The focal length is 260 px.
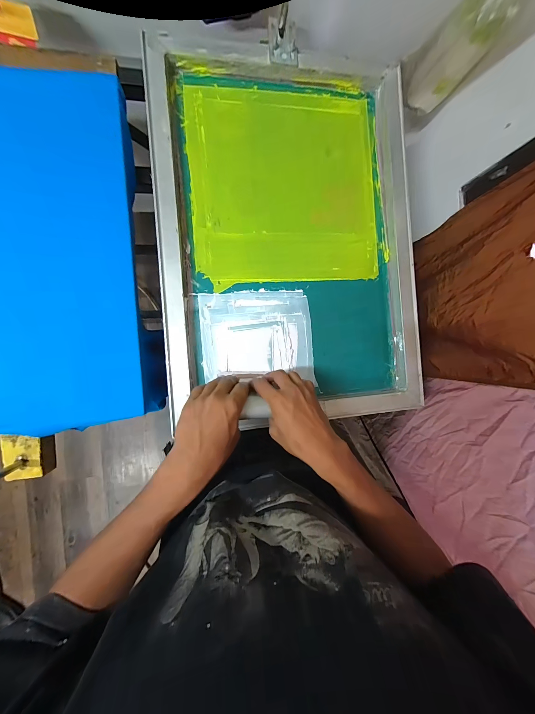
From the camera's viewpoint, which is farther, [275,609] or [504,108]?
[504,108]

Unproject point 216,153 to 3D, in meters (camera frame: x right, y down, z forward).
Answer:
(-0.091, -0.363, 0.461)

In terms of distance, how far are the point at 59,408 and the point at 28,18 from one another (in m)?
0.675

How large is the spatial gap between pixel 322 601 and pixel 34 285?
1.975 feet

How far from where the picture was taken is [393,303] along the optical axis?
50.6 centimetres

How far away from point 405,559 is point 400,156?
0.649 meters

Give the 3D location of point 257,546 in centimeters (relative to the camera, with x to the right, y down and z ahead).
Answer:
(-0.9, 17.7, 24.1)

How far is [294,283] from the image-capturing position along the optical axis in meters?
0.483

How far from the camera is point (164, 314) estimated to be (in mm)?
419

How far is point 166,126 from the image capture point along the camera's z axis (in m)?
0.423

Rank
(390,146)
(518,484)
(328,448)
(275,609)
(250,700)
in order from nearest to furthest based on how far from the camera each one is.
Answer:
(250,700) → (275,609) → (328,448) → (518,484) → (390,146)

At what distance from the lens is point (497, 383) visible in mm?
504

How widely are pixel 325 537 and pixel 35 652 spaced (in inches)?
9.89

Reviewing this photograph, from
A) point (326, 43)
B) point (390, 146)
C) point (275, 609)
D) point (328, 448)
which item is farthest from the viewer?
point (326, 43)

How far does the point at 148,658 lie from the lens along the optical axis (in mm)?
167

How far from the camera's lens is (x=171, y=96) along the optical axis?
0.444 m

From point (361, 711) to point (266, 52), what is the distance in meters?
0.798

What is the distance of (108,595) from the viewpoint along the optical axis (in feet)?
0.819

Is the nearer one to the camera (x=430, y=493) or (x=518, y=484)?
(x=518, y=484)

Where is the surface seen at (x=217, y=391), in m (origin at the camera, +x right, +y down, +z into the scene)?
(-0.062, 0.043, 0.322)

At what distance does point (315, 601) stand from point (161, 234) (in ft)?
1.611

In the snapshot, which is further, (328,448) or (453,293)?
(453,293)

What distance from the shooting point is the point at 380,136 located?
0.507m
